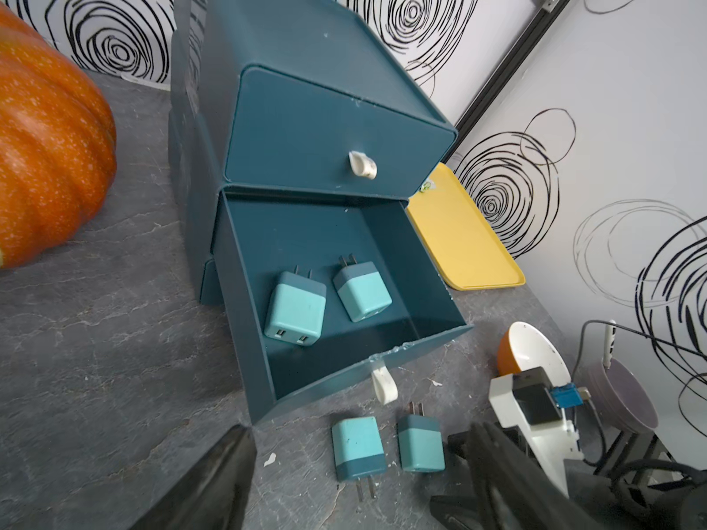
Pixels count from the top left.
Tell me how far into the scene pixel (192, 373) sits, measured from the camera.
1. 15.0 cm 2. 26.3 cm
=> 2.
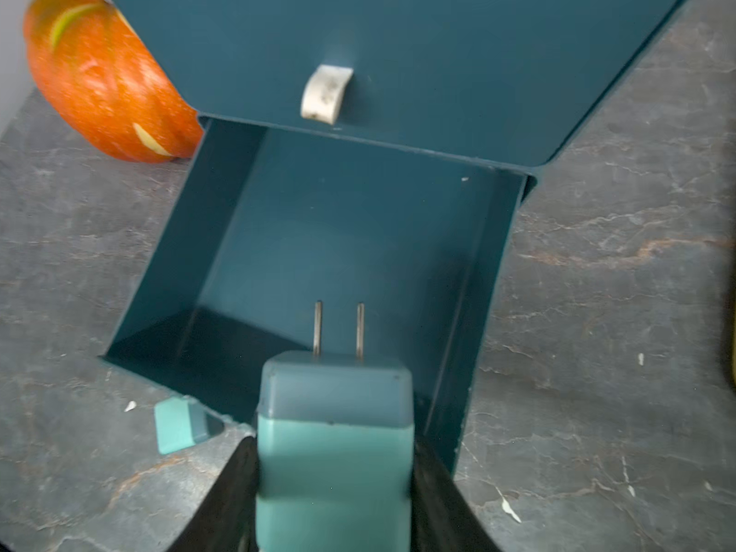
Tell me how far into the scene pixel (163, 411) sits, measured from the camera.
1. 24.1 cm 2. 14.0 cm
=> 1.
